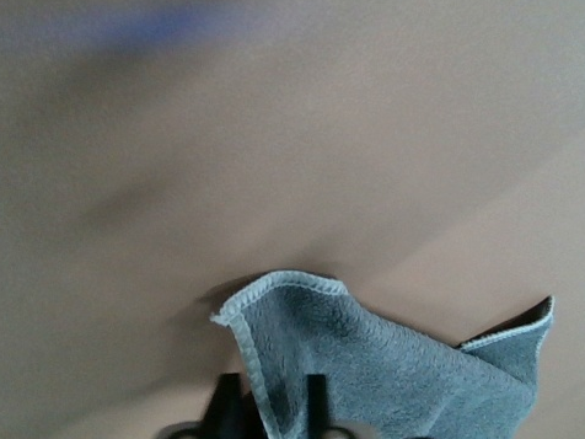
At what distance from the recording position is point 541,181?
0.189 metres

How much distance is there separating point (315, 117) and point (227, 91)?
2.6 centimetres

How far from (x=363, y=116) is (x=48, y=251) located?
0.304ft

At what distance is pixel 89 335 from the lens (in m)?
0.145

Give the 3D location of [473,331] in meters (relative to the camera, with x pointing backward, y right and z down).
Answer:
(-0.242, 0.094, 0.058)

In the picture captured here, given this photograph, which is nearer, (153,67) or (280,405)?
(153,67)

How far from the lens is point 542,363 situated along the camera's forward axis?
30.5 centimetres

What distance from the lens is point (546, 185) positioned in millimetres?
191

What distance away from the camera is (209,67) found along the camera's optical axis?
0.367ft

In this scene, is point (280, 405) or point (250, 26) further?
point (280, 405)

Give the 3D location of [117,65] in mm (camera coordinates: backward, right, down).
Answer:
(-104, -38, -33)

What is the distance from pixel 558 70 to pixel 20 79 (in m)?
0.157

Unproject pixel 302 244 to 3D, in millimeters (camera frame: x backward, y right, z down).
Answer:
(-158, 4, 8)

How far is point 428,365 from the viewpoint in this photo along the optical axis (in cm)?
20.0

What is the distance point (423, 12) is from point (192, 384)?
0.147m

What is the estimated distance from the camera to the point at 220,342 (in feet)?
0.560

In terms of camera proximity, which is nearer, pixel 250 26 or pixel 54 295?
pixel 250 26

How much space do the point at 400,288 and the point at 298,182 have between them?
7.8cm

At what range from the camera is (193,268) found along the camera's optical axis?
0.146 meters

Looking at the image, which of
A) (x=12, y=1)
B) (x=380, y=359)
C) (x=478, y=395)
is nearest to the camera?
(x=12, y=1)

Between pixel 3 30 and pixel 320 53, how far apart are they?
69 mm

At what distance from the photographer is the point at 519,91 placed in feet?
0.508

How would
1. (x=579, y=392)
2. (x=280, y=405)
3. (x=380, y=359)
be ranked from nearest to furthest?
(x=280, y=405)
(x=380, y=359)
(x=579, y=392)
